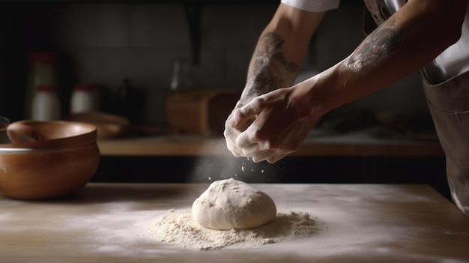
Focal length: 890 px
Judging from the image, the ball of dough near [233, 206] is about 0.18 meters long.
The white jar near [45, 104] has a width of 0.12 meters.
